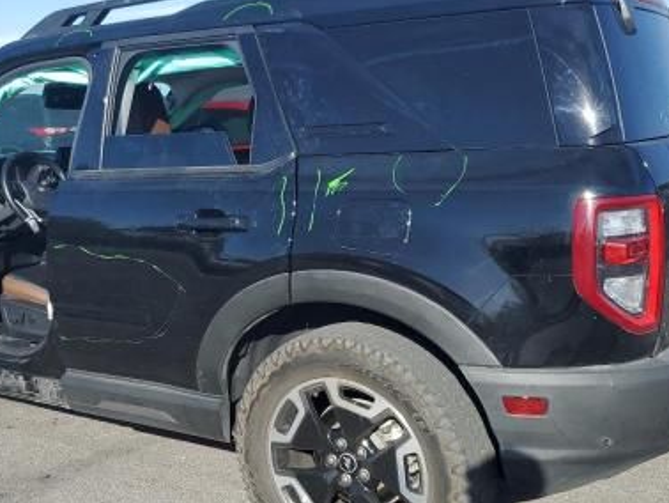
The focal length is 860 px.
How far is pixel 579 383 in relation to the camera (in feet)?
8.37

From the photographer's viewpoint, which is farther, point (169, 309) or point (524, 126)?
point (169, 309)

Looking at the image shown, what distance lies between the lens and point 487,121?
268cm

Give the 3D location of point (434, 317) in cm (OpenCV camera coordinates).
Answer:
(30, 20, 265)

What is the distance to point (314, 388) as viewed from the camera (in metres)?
2.90

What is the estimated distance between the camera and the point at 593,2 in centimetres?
270

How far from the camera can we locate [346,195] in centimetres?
278

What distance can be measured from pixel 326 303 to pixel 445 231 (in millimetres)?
514

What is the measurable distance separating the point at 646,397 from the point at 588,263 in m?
0.45

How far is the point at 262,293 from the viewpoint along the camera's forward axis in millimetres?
2893

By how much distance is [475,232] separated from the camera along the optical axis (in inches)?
102

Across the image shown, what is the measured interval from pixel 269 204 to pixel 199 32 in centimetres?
77

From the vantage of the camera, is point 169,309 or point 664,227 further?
point 169,309

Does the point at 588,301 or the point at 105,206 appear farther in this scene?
the point at 105,206

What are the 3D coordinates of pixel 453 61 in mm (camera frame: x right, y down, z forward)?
(366, -590, 2742)

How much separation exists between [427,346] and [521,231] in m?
0.53

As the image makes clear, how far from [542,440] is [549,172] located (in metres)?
0.79

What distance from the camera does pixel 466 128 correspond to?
269 centimetres

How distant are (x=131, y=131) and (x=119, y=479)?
1.53 metres

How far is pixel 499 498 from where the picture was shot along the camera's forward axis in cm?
327

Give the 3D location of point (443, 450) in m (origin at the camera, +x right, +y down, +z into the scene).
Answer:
(0.33, 0.61, 2.68)
